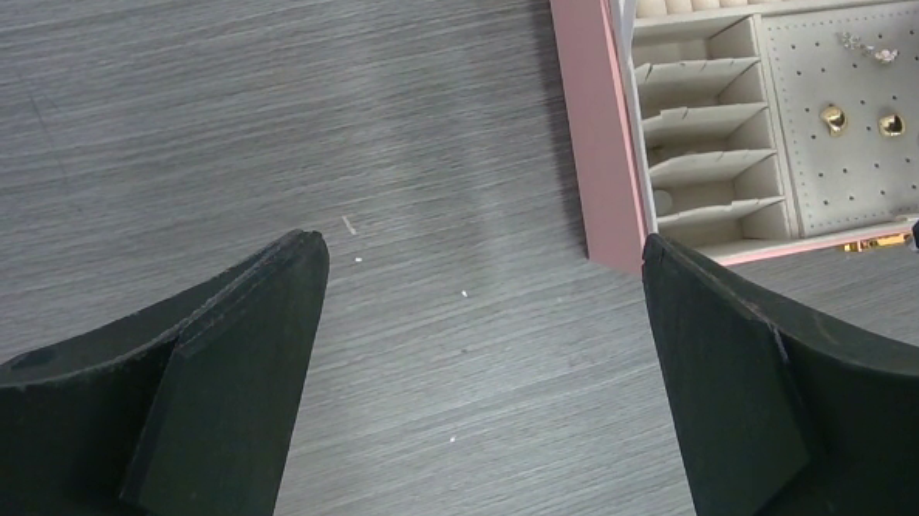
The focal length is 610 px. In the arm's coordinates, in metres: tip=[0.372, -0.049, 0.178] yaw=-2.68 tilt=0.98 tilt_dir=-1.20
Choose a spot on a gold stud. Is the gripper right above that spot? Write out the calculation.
Gold stud: at (833, 118)
Where the gripper would land: (442, 239)
Error right in the picture ≈ 0.161 m
Error up in the picture ≈ 0.050 m
Picture right, in the arm's axes = (cos(yaw), sin(yaw)) = (cos(-2.68), sin(-2.68)) = (-0.895, -0.445)
Picture up, in the arm's axes = (-sin(yaw), cos(yaw)) = (0.445, -0.895)
Move = error right × picture right + error up × picture up = 0.161 × (-0.895, -0.445) + 0.050 × (0.445, -0.895) = (-0.122, -0.116) m
Goal = tip + move = (0.372, -0.049) + (-0.122, -0.116) = (0.250, -0.165) m
Distance to move = √((-0.122)² + (-0.116)²) = 0.168 m
Lined up (within 0.02 m)? 0.168 ≥ 0.02, so no
